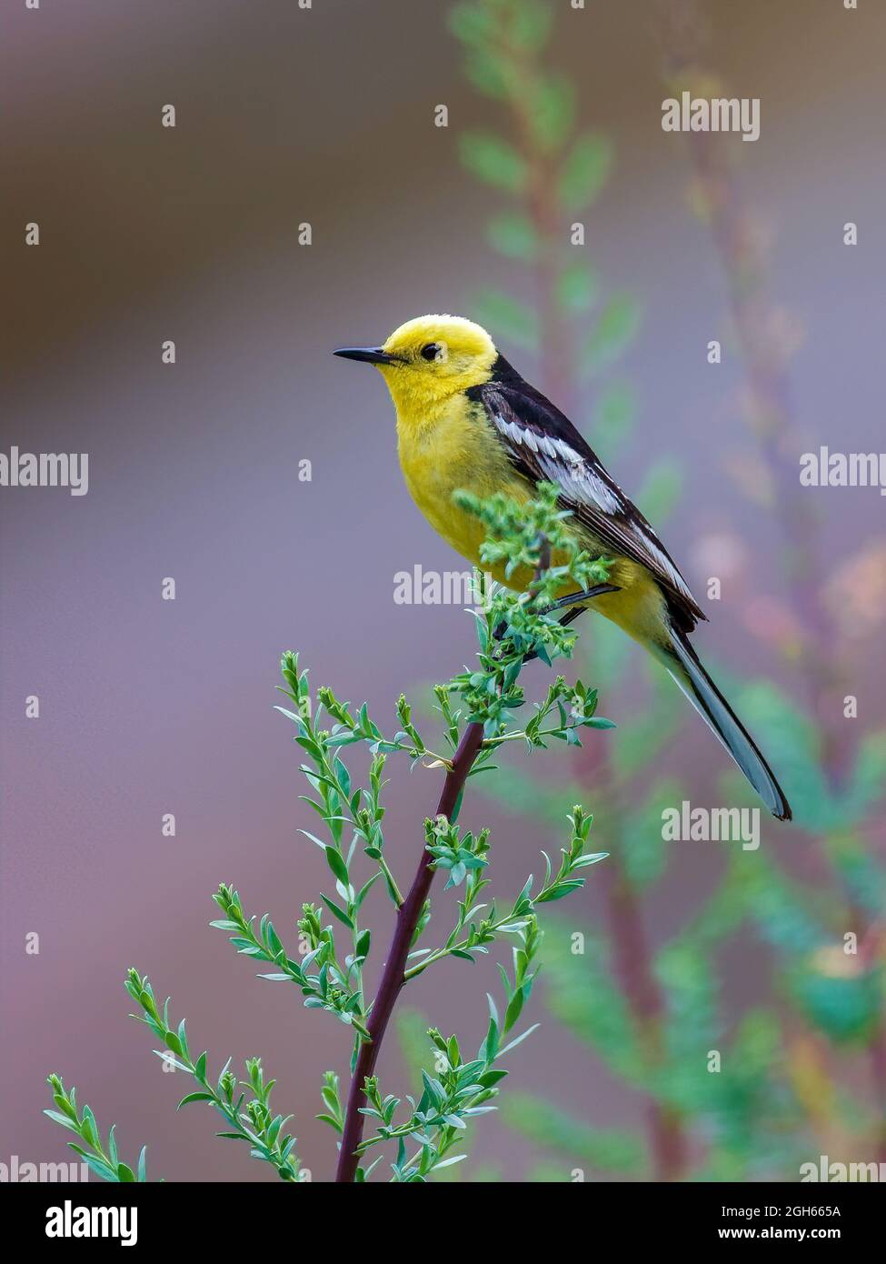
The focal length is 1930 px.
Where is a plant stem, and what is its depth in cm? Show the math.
Pixel: (400, 959)
Endpoints: (335, 1179), (472, 725)
Size in the image = √((472 - 335)² + (1179 - 725)²) = 474 px
Physical size ≈ 11.5 cm
Distance = focal length · physical size / size in the image = 1930 · 11.5 / 474 = 46.8 cm
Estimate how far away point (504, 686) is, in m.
0.493
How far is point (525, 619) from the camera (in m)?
0.492
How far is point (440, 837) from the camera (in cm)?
47.4
